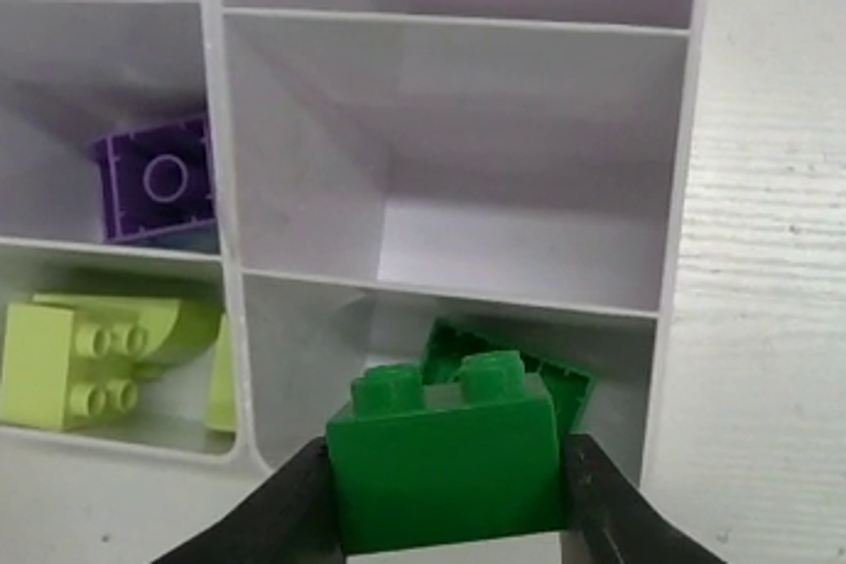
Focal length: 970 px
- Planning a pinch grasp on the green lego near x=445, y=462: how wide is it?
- roughly 3.1 cm
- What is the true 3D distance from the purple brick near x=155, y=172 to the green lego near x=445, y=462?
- roughly 17.6 cm
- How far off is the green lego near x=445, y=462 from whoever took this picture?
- roughly 13.3 cm
